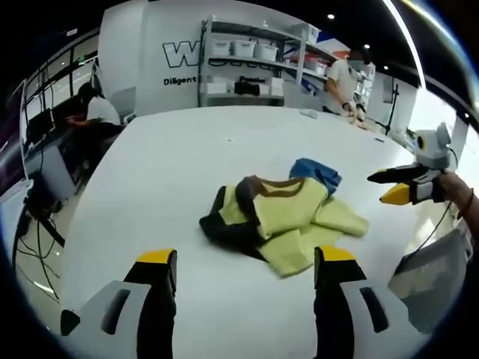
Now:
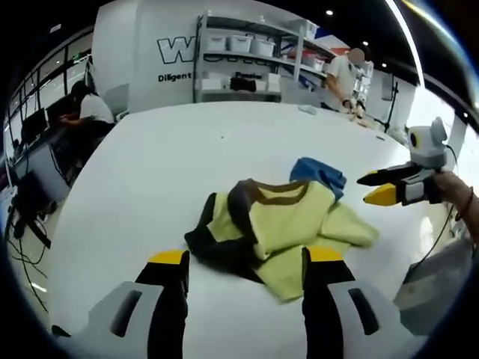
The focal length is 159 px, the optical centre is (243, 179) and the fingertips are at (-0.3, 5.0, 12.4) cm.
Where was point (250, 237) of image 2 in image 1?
[254, 221]
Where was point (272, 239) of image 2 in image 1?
[272, 224]
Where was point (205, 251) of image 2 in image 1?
[216, 233]
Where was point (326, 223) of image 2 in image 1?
[320, 213]
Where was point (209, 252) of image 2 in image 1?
[220, 234]
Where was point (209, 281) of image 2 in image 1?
[218, 259]
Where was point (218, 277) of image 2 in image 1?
[226, 255]
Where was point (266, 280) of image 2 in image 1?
[268, 257]
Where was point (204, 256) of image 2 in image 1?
[215, 238]
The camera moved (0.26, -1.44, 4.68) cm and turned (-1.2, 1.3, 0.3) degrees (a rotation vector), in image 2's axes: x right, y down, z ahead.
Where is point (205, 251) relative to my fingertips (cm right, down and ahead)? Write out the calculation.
In image 1: (216, 233)
Lens distortion: too large to triangulate
Depth ≈ 17.2 cm
Right of the camera ≈ -4.5 cm
Down from the camera ≈ 8.6 cm
Offset = (right, down, depth) − fingertips = (-4.5, 8.6, 17.2) − (-0.3, 5.0, 12.4) = (-4.2, 3.6, 4.8) cm
Would the fingertips close on that exact spot? no
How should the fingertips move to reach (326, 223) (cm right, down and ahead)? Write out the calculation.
In image 1: (320, 213)
Lens distortion: too large to triangulate
Depth ≈ 24.2 cm
Right of the camera ≈ 14.5 cm
Down from the camera ≈ 7.6 cm
Offset = (right, down, depth) − fingertips = (14.5, 7.6, 24.2) − (-0.3, 5.0, 12.4) = (14.8, 2.6, 11.8) cm
Would the fingertips close on that exact spot? no
